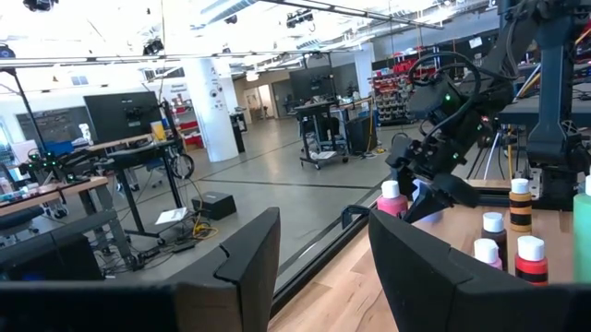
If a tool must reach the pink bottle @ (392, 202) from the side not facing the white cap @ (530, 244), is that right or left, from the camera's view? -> left
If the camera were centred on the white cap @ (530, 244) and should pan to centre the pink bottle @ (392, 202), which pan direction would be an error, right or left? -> right
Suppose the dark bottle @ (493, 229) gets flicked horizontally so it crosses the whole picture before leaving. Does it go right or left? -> left
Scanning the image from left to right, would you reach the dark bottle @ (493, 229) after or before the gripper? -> after
